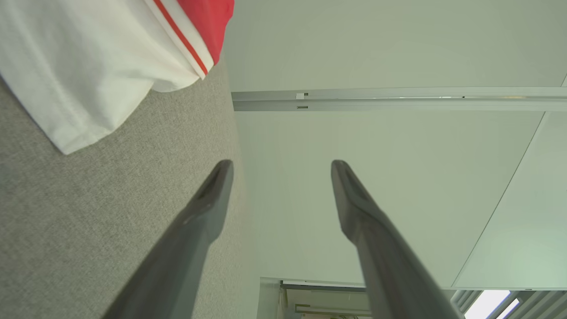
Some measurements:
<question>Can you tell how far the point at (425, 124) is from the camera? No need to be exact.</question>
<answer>Roughly 0.77 m.</answer>
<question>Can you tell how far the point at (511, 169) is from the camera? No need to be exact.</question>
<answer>Roughly 0.83 m.</answer>
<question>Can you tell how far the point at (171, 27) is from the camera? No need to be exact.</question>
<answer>Roughly 0.14 m.</answer>
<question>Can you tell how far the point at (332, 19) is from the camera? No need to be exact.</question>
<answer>Roughly 0.62 m.</answer>
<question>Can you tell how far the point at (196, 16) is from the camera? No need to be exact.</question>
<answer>Roughly 0.14 m.</answer>
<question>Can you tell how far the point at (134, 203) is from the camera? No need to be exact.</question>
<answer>Roughly 0.18 m.</answer>
